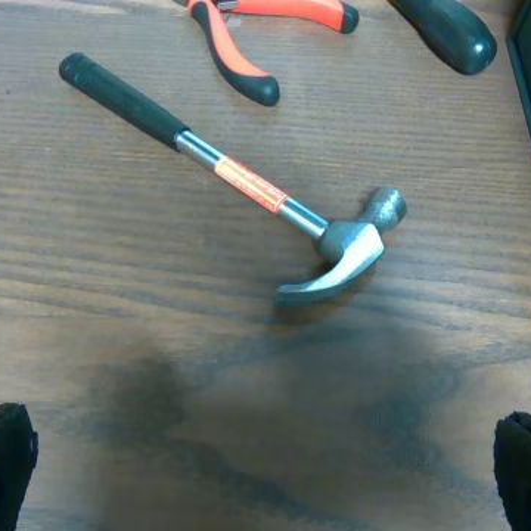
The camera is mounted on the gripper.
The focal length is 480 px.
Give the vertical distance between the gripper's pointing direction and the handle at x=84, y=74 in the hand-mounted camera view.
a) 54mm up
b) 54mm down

a) 54mm up

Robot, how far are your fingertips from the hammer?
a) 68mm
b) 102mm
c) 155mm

b) 102mm

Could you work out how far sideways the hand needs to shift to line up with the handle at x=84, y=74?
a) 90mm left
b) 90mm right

a) 90mm left

